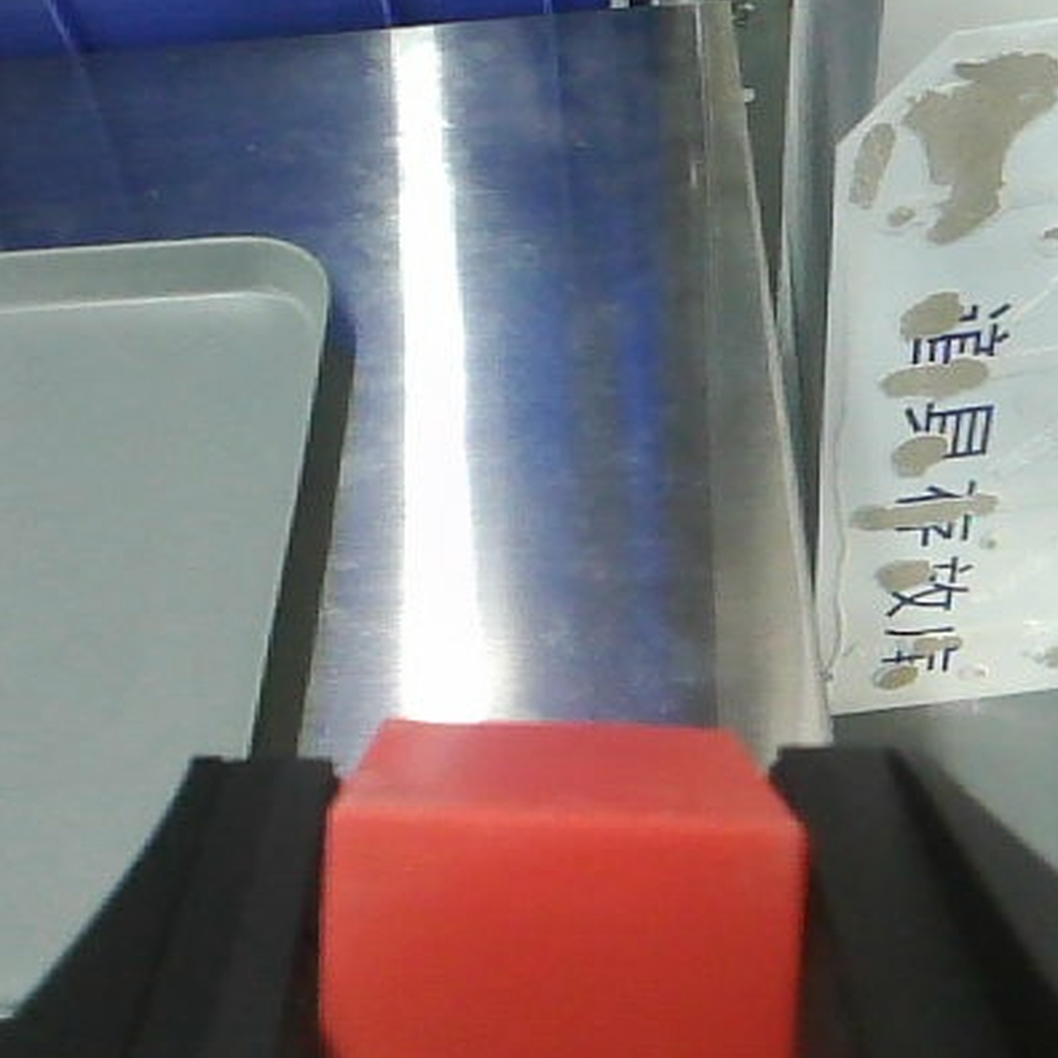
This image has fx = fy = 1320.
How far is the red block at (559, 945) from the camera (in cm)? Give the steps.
Real size ≈ 3.3 cm
Edge pixels: (322, 945), (799, 945)
Size in the image = 799 - 322 = 477 px
Distance from the camera = focal length × real size / size in the image = 1320 × 3.3 / 477 = 9.1 cm
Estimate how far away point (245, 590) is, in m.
0.351
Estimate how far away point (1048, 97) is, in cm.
76.1
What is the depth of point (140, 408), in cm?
39.8
